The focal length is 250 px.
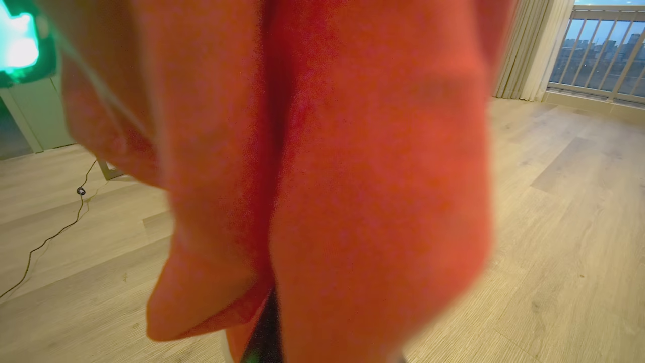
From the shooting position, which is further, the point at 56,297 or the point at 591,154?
the point at 591,154

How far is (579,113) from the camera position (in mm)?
2609

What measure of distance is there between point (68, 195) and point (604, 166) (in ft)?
10.11

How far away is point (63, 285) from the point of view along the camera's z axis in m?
0.77

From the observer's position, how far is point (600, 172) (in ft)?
4.68

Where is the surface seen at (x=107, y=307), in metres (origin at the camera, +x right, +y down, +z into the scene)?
(-0.621, 0.363, 0.705)

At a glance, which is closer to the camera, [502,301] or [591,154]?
[502,301]

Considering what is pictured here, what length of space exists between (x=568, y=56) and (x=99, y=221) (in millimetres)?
4368

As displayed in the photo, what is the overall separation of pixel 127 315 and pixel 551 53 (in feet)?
13.20

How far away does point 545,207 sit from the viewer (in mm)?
1121

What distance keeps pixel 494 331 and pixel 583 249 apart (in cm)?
58.7

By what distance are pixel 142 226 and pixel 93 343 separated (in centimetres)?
49.9

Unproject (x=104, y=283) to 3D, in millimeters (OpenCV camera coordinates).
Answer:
(-695, 325, 780)

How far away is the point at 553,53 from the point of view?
2.64m

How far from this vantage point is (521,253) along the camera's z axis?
877 millimetres

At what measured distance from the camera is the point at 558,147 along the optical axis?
1733 mm

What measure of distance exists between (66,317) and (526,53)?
13.264 feet

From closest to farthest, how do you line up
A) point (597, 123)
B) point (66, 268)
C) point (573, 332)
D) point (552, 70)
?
1. point (573, 332)
2. point (66, 268)
3. point (597, 123)
4. point (552, 70)

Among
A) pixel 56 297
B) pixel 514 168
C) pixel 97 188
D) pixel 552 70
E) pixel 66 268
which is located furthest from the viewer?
pixel 552 70

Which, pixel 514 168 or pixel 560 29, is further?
pixel 560 29

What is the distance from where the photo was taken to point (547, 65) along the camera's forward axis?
269.1cm

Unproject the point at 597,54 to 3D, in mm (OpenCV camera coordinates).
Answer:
(2962, -1374, 2529)

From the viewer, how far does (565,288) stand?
0.75 metres
